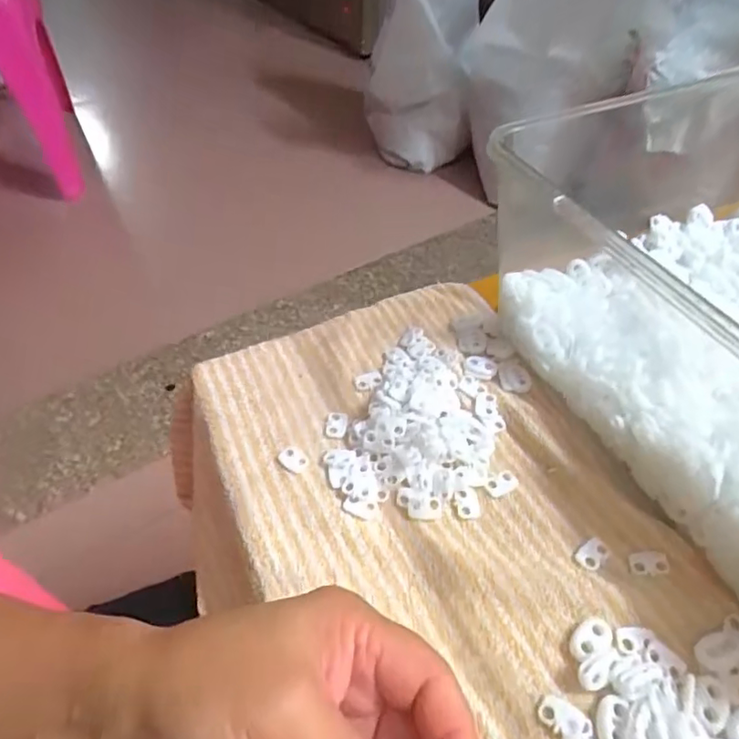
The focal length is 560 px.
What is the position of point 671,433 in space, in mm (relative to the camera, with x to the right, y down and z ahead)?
(151, 32, 281)

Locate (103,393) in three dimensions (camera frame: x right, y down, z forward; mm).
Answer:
(-493, 45, 1038)

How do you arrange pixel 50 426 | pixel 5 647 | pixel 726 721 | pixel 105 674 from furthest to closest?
pixel 50 426 → pixel 726 721 → pixel 5 647 → pixel 105 674

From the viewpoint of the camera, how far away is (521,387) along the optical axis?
36.3 centimetres

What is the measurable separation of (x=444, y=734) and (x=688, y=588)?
17.2cm

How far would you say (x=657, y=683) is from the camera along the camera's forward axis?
246 mm

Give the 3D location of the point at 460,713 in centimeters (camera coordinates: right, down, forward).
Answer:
(2.9, 10.9, 17.7)

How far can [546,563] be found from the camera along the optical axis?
0.953ft

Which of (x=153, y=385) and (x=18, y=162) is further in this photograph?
(x=18, y=162)

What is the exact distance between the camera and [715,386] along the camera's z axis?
32.0 cm

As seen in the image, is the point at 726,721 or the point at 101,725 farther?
the point at 726,721

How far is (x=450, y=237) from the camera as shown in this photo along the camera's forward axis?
1.37 meters

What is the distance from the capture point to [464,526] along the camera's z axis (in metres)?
0.30

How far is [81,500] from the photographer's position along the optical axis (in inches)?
34.70

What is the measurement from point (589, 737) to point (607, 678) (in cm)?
2.5

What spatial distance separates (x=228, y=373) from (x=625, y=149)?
131.2 centimetres

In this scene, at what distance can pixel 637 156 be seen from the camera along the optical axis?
50.44 inches

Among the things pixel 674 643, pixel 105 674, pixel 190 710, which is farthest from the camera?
pixel 674 643

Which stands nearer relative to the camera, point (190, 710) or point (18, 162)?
point (190, 710)

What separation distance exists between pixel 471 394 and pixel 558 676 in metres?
0.16

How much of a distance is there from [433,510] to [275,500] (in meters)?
0.09

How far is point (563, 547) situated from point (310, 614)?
0.529ft

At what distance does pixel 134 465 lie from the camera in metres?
0.90
